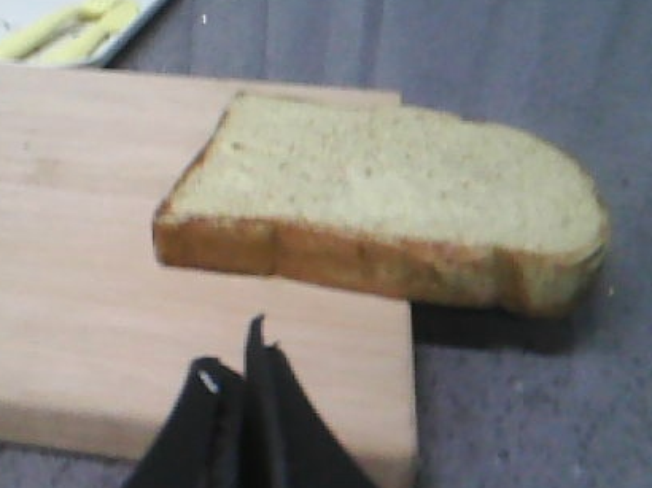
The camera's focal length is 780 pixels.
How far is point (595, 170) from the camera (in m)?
0.363
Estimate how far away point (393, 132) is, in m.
0.312
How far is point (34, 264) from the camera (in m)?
0.254
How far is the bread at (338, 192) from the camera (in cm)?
25.3
